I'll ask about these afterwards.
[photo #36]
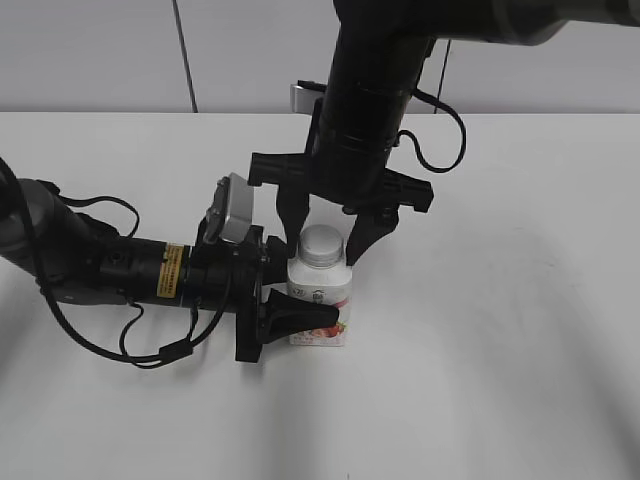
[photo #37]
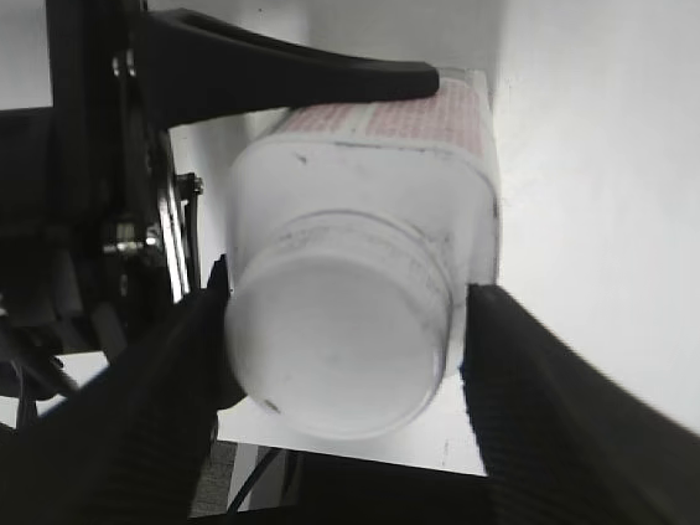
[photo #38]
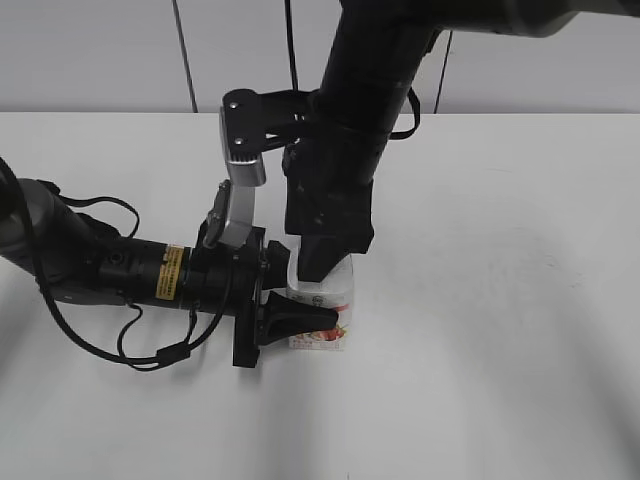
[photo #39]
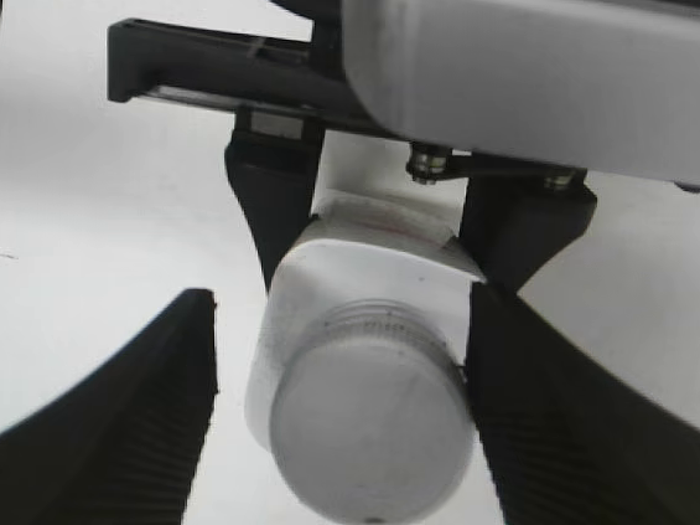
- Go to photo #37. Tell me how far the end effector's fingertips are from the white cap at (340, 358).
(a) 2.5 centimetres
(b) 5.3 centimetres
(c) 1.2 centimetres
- (a) 2.5 centimetres
